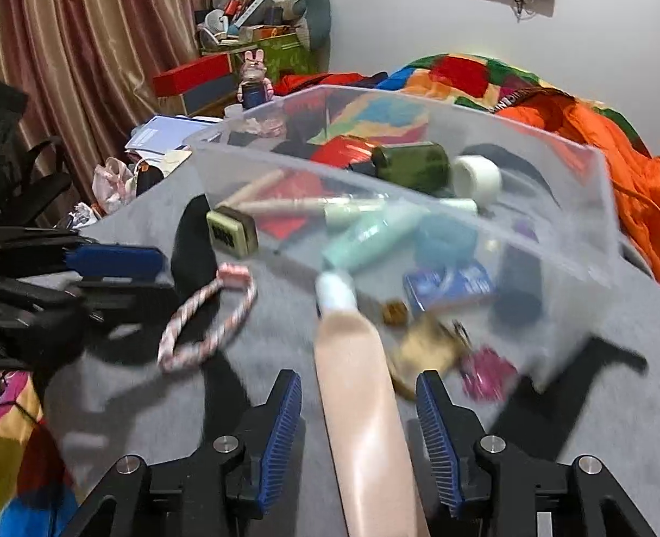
what depth is the spot at pixel (257, 286) at
Answer: roughly 0.198 metres
Now find how far the spot at pixel (509, 114) is from the spot at pixel (517, 392).
Answer: roughly 0.478 metres
I want to know how far the spot at pixel (129, 321) is from the camera.
Answer: roughly 0.125 metres
The spot at pixel (454, 35) or the spot at pixel (627, 329), farther from camera?
Answer: the spot at pixel (454, 35)
How far is the spot at pixel (509, 114) beyond the spot at pixel (517, 392) as seen from the camera?
Answer: roughly 0.306 metres
camera to the spot at pixel (238, 50) distance pls
Answer: roughly 1.473 metres
Estimate how far the spot at pixel (257, 286) lies from the spot at pixel (627, 329) in the physical scene.
Answer: roughly 0.235 metres
